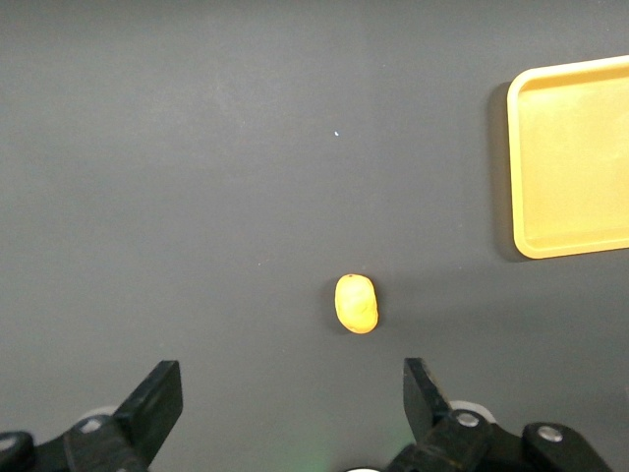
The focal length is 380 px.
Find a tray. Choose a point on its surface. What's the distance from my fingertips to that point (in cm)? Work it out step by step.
Where the fingertips would meet: pixel (293, 384), depth ≈ 16.4 cm
Tray: pixel (568, 108), depth ≈ 53.5 cm
Ahead = object depth − fingertip depth = 53.5 − 16.4 = 37.1 cm
Right of the fingertips ≈ 36.6 cm
Down from the fingertips ≈ -24.9 cm
Distance = √(ahead² + right² + down²) = √(37.1² + 36.6² + (-24.9)²) = 57.8 cm
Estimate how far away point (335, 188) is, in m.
0.565
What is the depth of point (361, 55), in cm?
52.7
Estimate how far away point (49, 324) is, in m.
0.614
